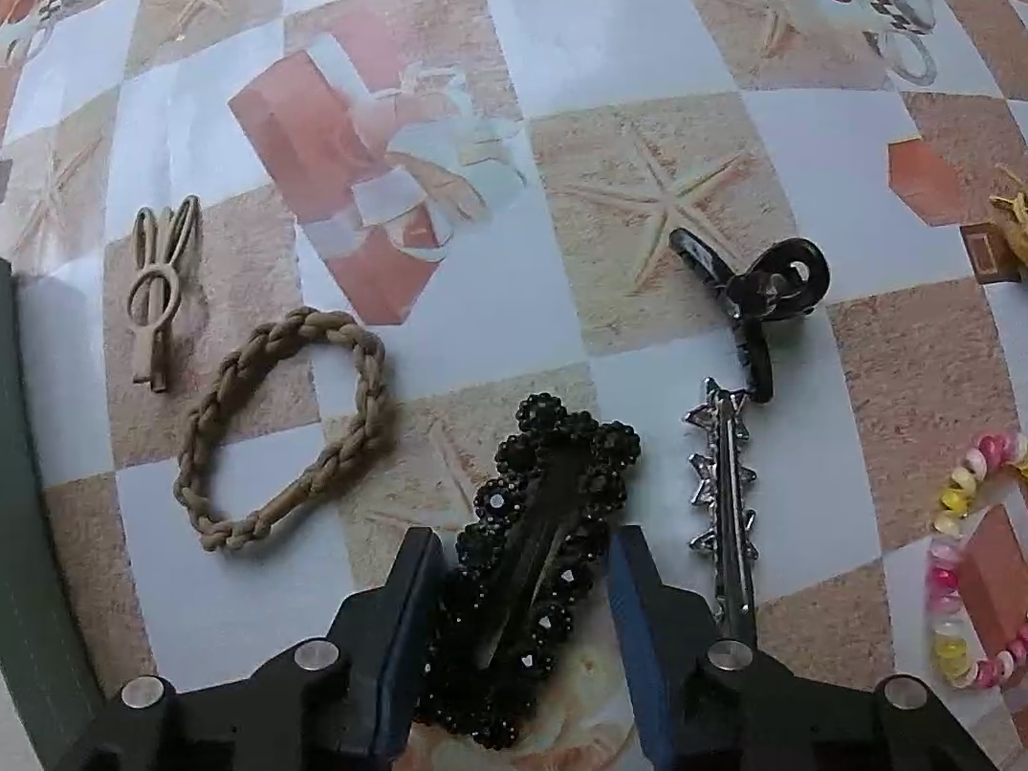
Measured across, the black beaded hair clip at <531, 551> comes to 1.2 in.
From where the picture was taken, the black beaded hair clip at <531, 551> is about 4.8 in away.
